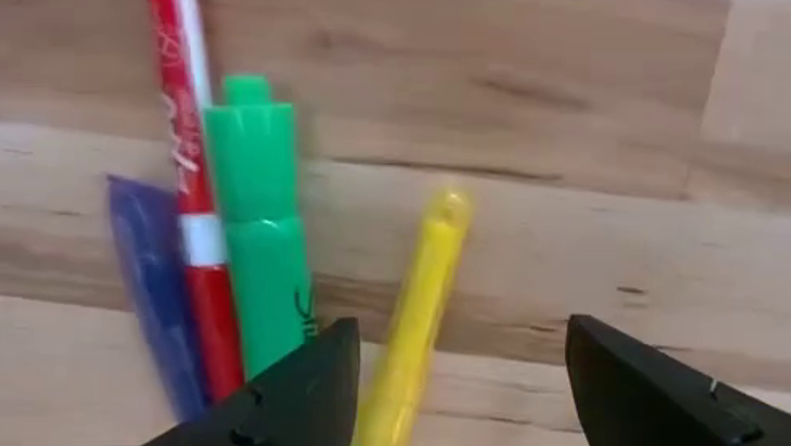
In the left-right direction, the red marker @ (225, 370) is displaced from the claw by 2 in left.
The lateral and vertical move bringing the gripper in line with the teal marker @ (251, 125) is 2 in left and 2 in up.
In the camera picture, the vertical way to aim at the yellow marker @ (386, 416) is down.
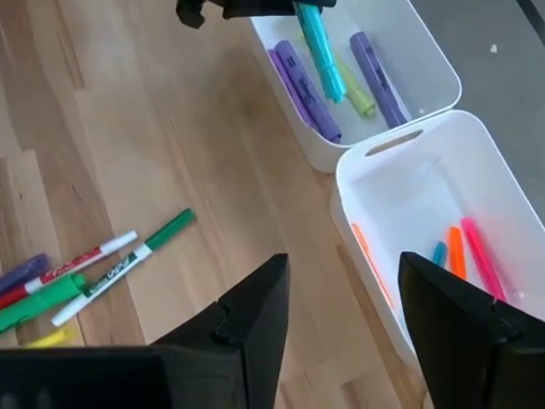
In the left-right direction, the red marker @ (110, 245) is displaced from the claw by 7 in left.
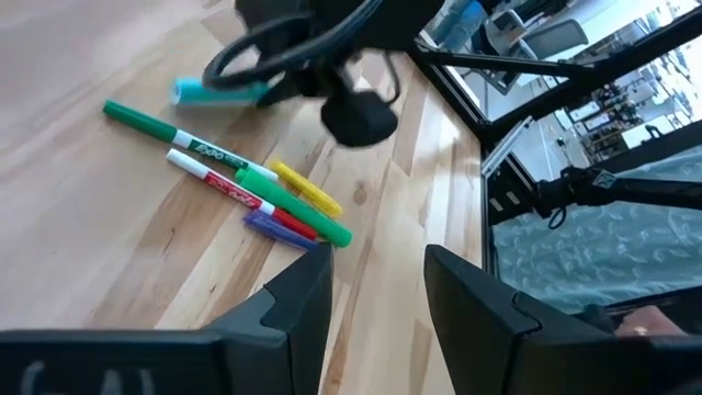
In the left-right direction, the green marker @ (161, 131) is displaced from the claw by 6 in left.
